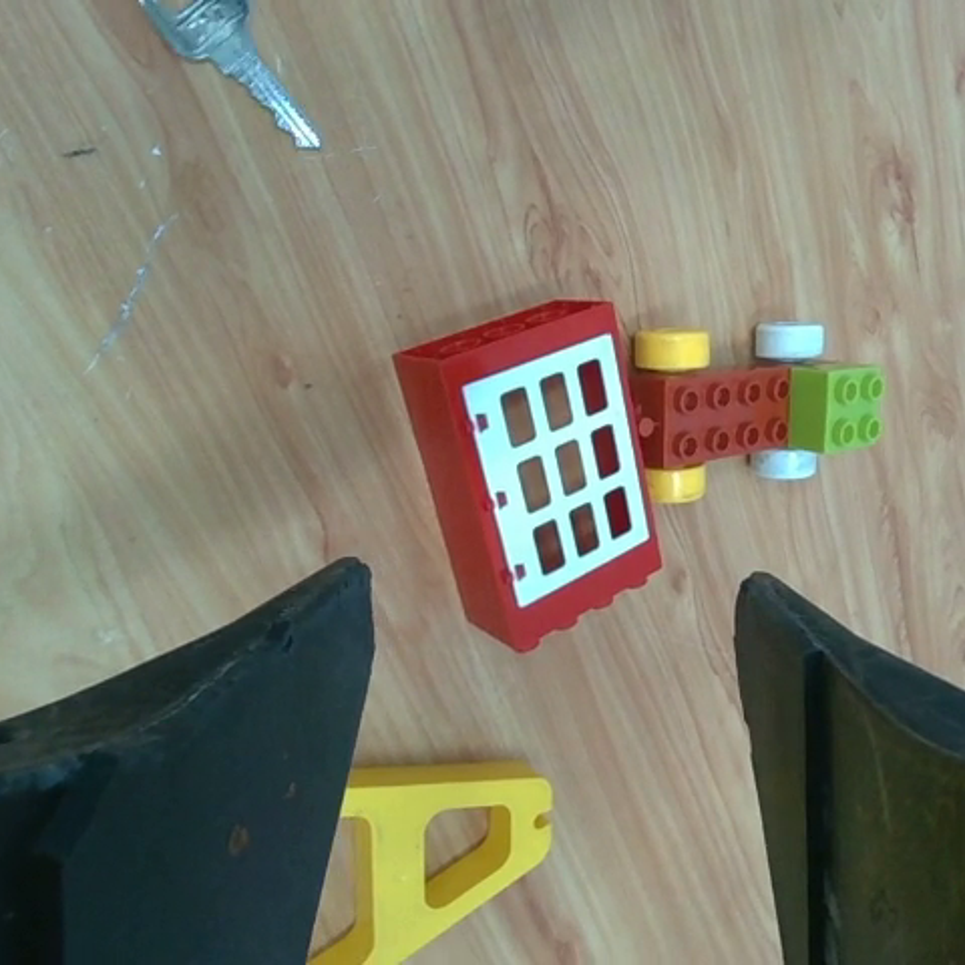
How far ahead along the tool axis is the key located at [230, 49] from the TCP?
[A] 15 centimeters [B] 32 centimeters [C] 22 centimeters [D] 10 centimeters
[A]

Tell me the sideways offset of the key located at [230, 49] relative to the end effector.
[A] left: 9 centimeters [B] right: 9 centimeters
[A]

